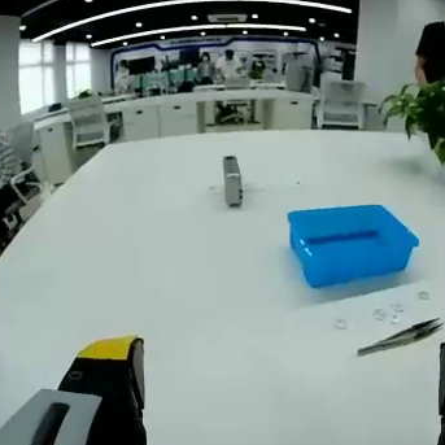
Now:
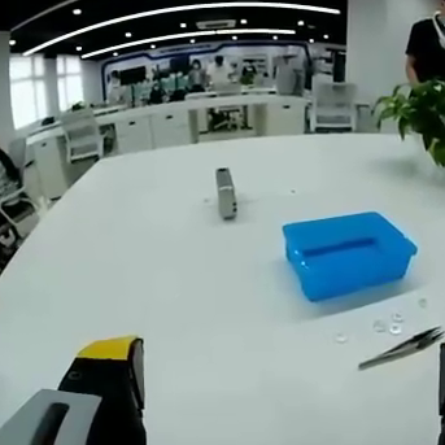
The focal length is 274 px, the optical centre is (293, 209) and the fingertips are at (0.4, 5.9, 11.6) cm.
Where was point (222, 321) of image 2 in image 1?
[223, 306]
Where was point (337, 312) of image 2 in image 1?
[338, 299]
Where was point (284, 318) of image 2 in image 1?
[286, 305]
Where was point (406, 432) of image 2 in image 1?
[404, 424]
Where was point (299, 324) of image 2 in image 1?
[299, 311]
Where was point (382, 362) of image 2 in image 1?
[381, 349]
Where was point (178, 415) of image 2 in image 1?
[177, 403]
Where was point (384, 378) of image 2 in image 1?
[383, 365]
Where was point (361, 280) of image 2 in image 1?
[363, 270]
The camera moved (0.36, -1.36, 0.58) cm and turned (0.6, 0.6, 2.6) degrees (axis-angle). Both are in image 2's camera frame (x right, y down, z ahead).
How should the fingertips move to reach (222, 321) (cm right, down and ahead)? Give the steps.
Same point in image 1: (223, 306)
Lens distortion: too large to triangulate
Depth by eye ≈ 30.7 cm
Right of the camera ≈ -8.7 cm
Down from the camera ≈ 13.6 cm
Offset = (right, down, depth) - fingertips = (-8.7, 13.6, 30.7) - (0.4, 5.9, 11.6) = (-9.1, 7.7, 19.1) cm
Would the fingertips close on that exact spot? no
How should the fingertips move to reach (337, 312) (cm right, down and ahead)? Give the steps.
Same point in image 1: (338, 299)
Lens distortion: too large to triangulate
Depth by eye ≈ 32.4 cm
Right of the camera ≈ 5.6 cm
Down from the camera ≈ 12.8 cm
Offset = (right, down, depth) - fingertips = (5.6, 12.8, 32.4) - (0.4, 5.9, 11.6) = (5.2, 6.9, 20.8) cm
Would the fingertips close on that exact spot? no
